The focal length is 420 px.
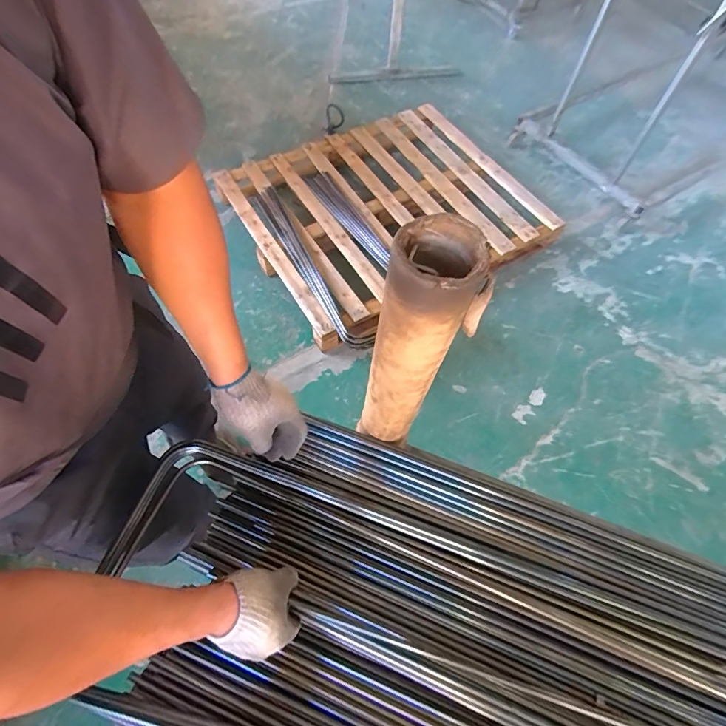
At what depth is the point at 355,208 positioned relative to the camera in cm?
171.2

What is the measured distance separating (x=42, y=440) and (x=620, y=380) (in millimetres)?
1692

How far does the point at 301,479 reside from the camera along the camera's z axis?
67.1cm

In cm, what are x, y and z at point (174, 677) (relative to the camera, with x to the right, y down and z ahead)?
(-24.7, 41.1, 55.3)

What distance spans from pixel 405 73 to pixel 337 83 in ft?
1.301

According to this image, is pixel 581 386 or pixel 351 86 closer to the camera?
pixel 581 386

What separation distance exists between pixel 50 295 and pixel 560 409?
4.962 feet

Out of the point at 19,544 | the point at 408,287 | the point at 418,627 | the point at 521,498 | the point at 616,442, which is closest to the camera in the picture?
the point at 408,287

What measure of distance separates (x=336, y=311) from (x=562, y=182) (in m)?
1.395

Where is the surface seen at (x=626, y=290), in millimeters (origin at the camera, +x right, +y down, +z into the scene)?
(1070, -296, 1719)

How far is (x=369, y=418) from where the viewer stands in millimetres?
681

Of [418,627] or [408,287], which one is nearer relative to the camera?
[408,287]

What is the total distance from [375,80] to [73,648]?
100.46 inches

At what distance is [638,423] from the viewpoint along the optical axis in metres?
1.453

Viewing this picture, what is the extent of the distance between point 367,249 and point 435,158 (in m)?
0.608

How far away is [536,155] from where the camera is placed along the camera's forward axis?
2073 millimetres

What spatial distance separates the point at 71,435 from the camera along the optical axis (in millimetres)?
364

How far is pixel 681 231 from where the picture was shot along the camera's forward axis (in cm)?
182.6

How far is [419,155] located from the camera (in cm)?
185.4

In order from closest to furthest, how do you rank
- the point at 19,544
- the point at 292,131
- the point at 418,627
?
1. the point at 19,544
2. the point at 418,627
3. the point at 292,131

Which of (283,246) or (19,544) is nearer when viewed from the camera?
(19,544)

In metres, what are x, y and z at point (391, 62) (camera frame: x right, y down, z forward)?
(0.145, -1.535, 2.162)

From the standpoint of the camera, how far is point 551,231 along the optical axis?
169.1 cm
